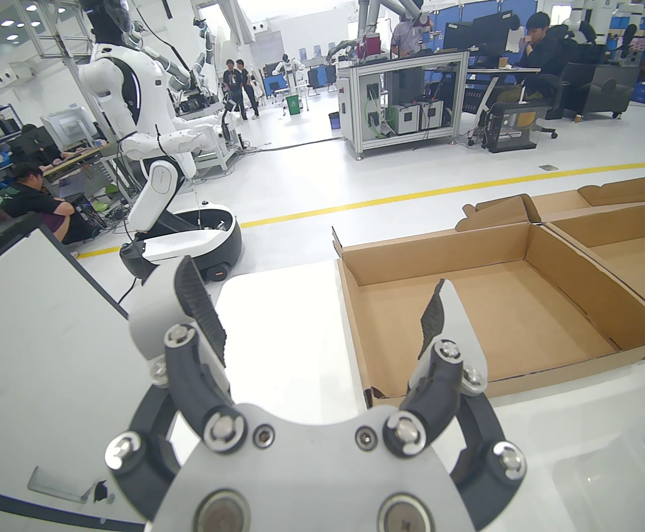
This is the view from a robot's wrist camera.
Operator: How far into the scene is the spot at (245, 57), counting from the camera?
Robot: 481.4 cm from the camera.
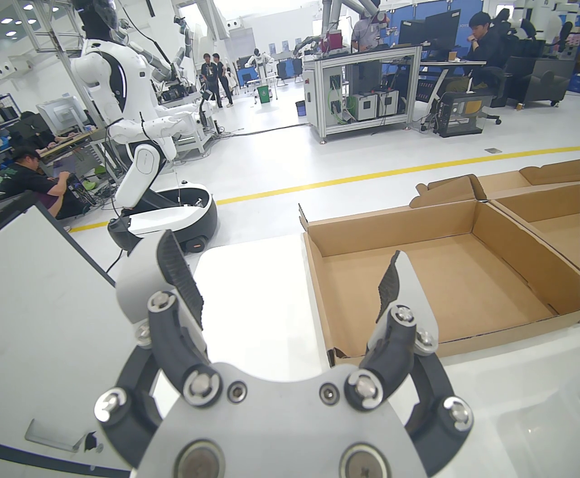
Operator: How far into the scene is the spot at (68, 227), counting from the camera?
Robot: 234.2 cm from the camera.
